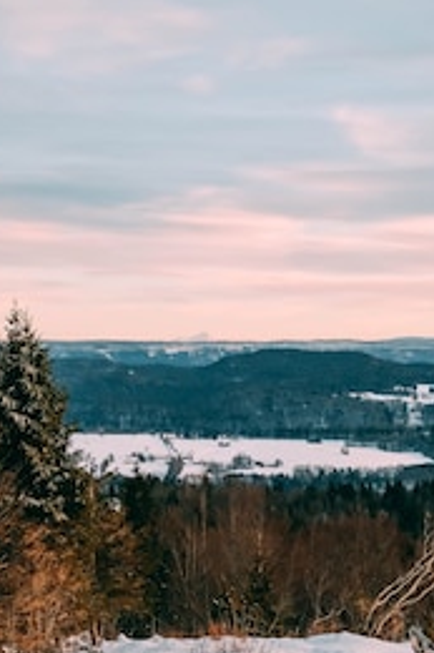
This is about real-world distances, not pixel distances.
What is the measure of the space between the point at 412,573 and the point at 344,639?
8339 millimetres

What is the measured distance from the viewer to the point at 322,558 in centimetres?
5991

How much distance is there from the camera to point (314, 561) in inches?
2324

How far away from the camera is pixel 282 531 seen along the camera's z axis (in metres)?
60.5

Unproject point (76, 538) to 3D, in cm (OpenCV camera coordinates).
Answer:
(-409, 617, 2772)

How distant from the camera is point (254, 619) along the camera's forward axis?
3396 centimetres

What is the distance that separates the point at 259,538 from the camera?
44822mm

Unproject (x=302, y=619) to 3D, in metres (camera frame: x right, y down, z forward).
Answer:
(4.73, 16.32, 53.37)

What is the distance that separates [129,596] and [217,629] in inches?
644

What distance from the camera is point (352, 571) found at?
58021mm

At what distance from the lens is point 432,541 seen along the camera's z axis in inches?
1264

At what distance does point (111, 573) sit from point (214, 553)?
1720 cm

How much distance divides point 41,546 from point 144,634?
101 feet

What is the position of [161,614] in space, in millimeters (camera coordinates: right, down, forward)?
(-3100, 16077, 53390)

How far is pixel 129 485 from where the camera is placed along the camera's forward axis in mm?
49530

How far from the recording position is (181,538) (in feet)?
177

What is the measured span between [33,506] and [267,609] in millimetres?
18471
